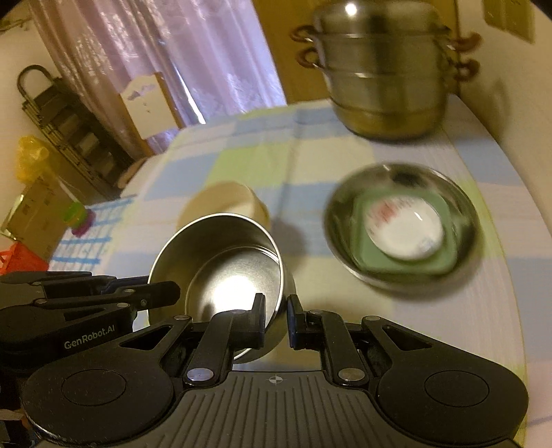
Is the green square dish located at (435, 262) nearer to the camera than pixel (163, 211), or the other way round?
the green square dish located at (435, 262)

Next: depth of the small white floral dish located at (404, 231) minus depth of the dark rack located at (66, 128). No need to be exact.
about -1.17 m

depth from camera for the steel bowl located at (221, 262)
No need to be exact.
about 0.21 m

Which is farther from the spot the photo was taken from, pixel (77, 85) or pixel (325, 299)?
pixel (77, 85)

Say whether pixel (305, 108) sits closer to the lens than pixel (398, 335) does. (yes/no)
no

